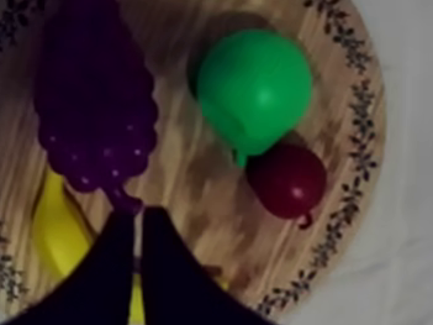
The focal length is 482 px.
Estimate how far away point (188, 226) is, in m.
0.31
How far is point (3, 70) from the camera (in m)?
0.25
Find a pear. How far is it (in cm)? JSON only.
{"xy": [252, 86], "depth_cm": 24.3}
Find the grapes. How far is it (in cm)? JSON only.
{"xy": [95, 89], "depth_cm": 22.9}
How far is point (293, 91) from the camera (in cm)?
24.5
